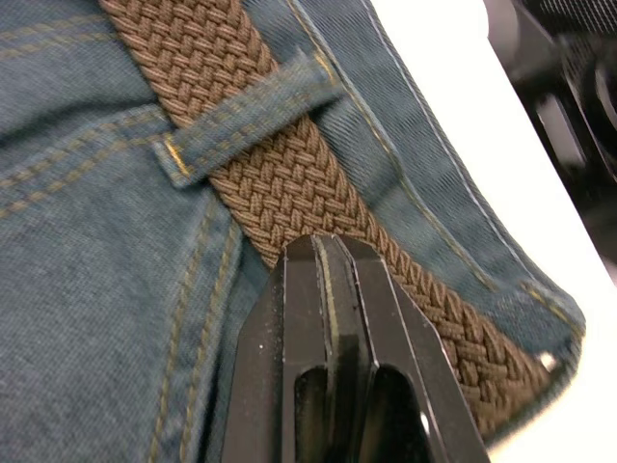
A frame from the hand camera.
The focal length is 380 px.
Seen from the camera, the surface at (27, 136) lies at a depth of 8.3 cm.
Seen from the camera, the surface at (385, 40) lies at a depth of 11.9 cm.
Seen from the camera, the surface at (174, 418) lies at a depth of 7.2 cm.
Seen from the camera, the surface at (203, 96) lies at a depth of 9.5 cm.
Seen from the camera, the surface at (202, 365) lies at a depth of 7.8 cm.
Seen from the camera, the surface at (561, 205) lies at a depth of 12.9 cm.
